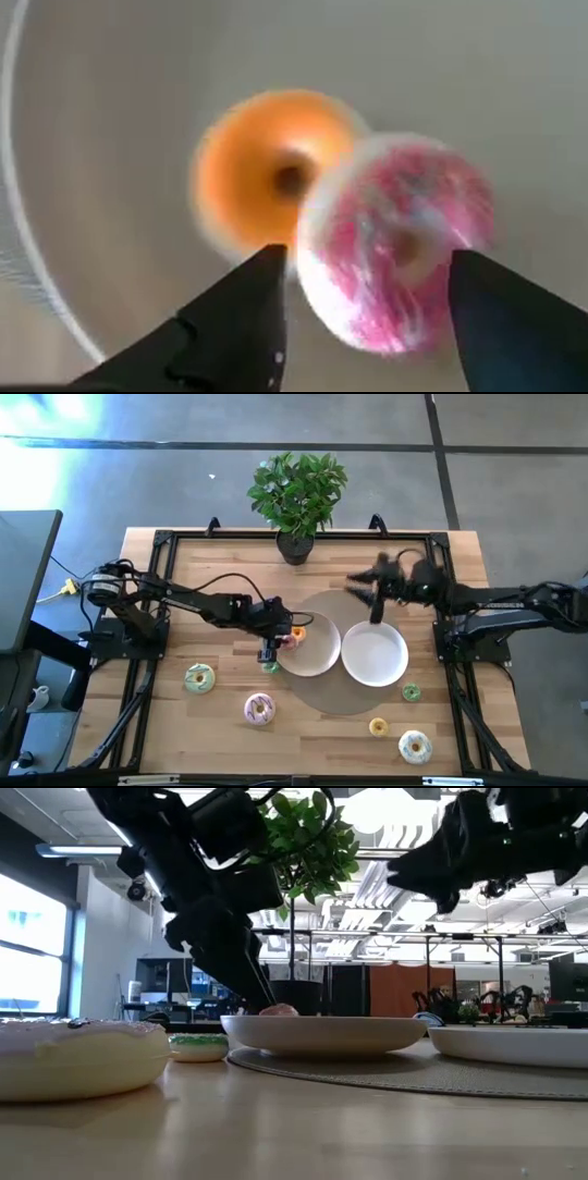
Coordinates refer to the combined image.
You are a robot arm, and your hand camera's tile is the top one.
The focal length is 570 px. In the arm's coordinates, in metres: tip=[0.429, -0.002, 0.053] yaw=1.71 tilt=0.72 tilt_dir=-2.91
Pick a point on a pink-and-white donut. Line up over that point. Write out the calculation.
Pink-and-white donut: pixel (397, 238)
Where the gripper would land: (382, 280)
Offset right in the picture ≈ 0.004 m
Offset up in the picture ≈ 0.008 m
Picture right, in the arm's axes = (cos(yaw), sin(yaw)) = (cos(1.71), sin(1.71)) = (-0.139, 0.990)
Picture up, in the arm's axes = (-sin(yaw), cos(yaw)) = (-0.990, -0.139)
Move = offset right × picture right + offset up × picture up = 0.004 × (-0.139, 0.990) + 0.008 × (-0.990, -0.139) = (-0.008, 0.003) m
Goal = tip + move = (0.429, -0.002) + (-0.008, 0.003) = (0.421, 0.001) m
Distance to move = √((-0.008)² + 0.003²) = 0.009 m
Already lined up (within 0.02 m)? 0.009 < 0.02, so yes
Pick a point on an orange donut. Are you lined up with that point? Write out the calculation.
Orange donut: pixel (266, 174)
Where the gripper would land: (382, 280)
Offset right in the picture ≈ -0.027 m
Offset up in the picture ≈ 0.029 m
Picture right, in the arm's axes = (cos(yaw), sin(yaw)) = (cos(1.71), sin(1.71)) = (-0.139, 0.990)
Picture up, in the arm's axes = (-sin(yaw), cos(yaw)) = (-0.990, -0.139)
Move = offset right × picture right + offset up × picture up = -0.027 × (-0.139, 0.990) + 0.029 × (-0.990, -0.139) = (-0.025, -0.031) m
Goal = tip + move = (0.429, -0.002) + (-0.025, -0.031) = (0.404, -0.033) m
Distance to move = √((-0.025)² + (-0.031)²) = 0.040 m
Lined up (within 0.02 m)? 0.040 ≥ 0.02, so no
